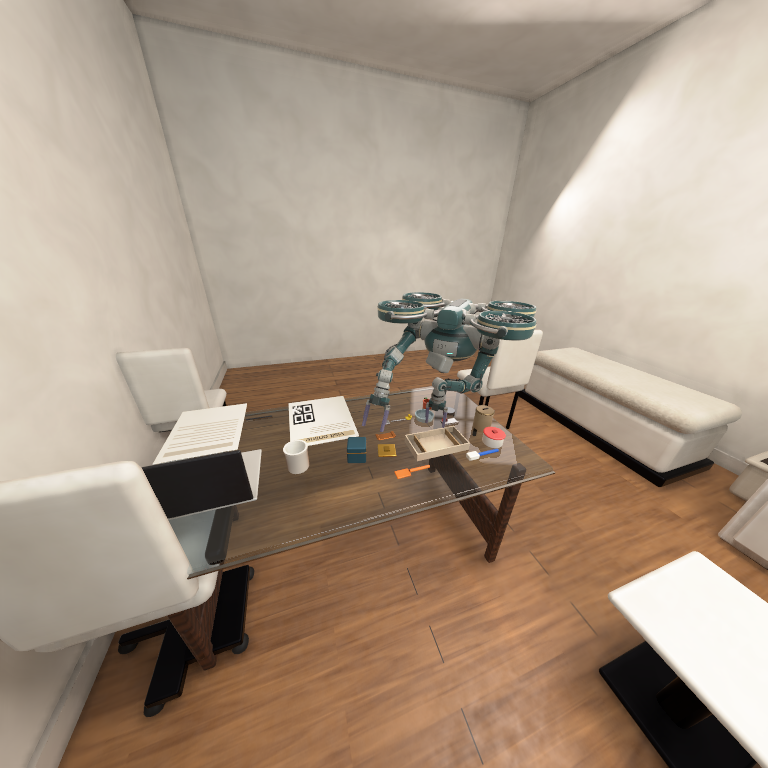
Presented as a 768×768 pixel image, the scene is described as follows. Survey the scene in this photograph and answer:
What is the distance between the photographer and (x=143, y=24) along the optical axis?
7.985ft

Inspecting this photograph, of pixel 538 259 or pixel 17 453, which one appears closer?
pixel 17 453

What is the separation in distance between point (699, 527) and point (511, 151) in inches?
186.61

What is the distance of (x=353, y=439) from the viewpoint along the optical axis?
125.2cm

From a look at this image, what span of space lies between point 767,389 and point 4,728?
174.22 inches

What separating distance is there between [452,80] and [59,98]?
12.285 ft

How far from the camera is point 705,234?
2.31 m

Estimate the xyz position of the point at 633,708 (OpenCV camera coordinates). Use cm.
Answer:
(99.2, 129.1, 108.5)

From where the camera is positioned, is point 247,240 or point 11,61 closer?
point 11,61

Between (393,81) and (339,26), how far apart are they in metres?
0.88

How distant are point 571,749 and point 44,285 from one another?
2.80 metres

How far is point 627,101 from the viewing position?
2.69 meters

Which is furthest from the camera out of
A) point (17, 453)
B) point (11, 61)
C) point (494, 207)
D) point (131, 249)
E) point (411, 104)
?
point (494, 207)

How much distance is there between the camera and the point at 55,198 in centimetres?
129.6

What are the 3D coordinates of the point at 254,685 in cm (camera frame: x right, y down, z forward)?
(-54.0, 125.7, 113.8)

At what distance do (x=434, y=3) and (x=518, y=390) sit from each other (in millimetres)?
3271

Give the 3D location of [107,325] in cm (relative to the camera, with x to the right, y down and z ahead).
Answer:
(-156.5, -33.1, 154.4)

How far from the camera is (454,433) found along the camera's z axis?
144.5 cm

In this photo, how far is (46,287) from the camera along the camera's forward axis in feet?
3.89

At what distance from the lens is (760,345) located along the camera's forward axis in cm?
210.6

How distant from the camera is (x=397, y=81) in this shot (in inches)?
124.06

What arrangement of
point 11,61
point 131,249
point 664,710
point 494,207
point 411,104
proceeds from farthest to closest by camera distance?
point 494,207 > point 411,104 > point 131,249 > point 11,61 > point 664,710

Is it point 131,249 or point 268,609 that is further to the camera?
point 131,249
